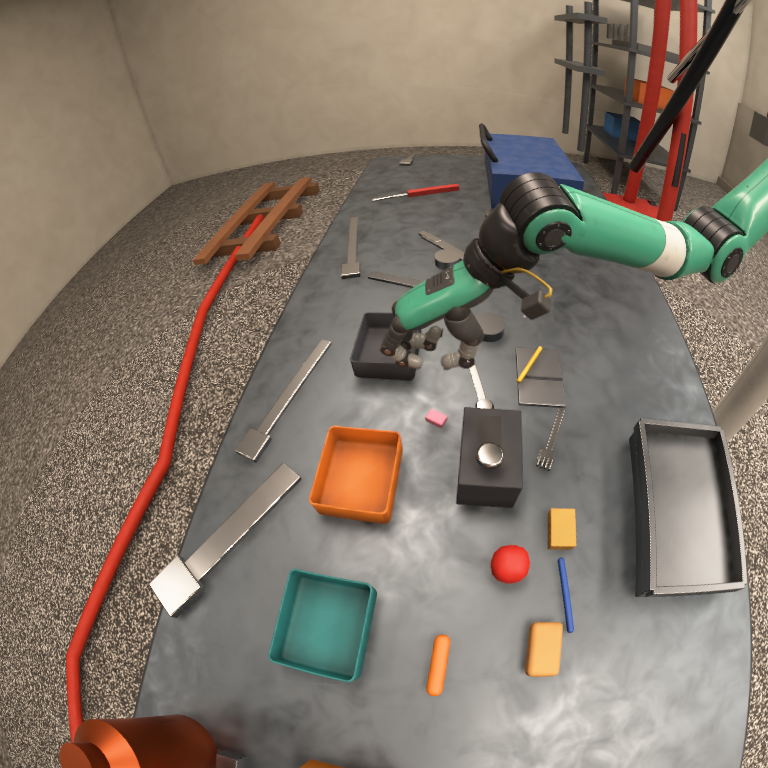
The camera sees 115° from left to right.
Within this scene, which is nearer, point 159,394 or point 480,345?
point 480,345

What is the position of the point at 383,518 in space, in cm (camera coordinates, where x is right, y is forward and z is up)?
(-0.1, 53.5, -19.5)

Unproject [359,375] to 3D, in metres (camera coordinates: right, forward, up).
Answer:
(-0.047, 0.738, 0.016)

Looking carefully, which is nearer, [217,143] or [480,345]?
[480,345]

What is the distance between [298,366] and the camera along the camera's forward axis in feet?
2.588

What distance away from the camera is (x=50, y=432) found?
1.928m

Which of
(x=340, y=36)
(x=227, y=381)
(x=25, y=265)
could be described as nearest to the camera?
(x=227, y=381)

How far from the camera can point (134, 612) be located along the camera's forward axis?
3.963 feet

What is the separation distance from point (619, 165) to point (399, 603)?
373.7cm

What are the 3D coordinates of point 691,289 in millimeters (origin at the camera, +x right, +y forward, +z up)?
(2141, 2015, 658)

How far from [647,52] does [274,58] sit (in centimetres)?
400.4

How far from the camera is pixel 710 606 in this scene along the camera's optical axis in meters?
0.371

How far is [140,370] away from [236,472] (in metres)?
2.018

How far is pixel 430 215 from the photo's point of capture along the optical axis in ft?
3.735

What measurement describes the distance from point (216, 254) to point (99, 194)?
2.772 metres

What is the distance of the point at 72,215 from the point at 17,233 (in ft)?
2.762

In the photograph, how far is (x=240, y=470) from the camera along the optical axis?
0.647 metres

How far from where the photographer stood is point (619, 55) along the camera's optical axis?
8.413ft

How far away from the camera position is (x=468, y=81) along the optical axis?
3.336 m

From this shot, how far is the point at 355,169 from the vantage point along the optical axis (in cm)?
377.9

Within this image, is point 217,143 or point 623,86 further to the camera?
point 217,143

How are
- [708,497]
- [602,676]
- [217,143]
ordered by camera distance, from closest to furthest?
[602,676] < [708,497] < [217,143]

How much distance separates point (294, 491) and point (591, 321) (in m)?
0.711
